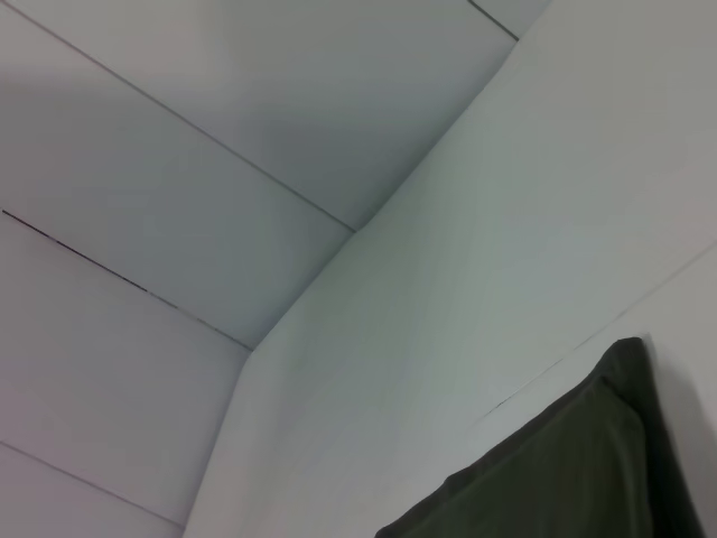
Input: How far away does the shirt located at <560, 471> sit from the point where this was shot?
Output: 15.2 in
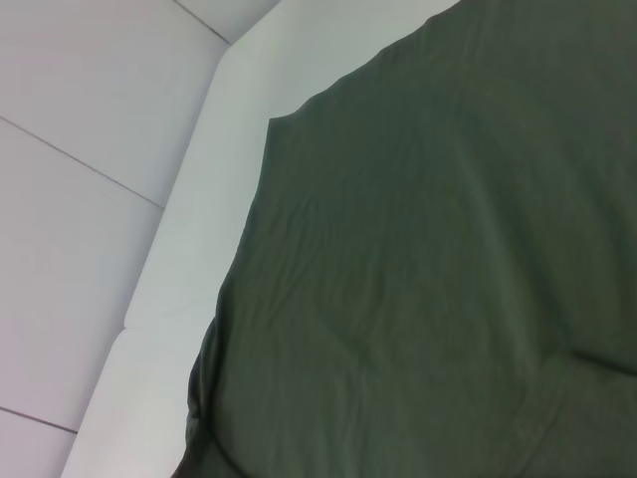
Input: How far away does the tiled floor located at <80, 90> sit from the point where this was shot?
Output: 39.3 in
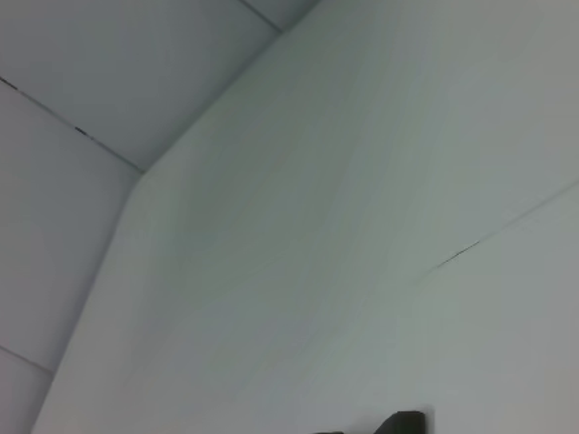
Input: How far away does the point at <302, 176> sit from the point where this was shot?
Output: 28.5 in
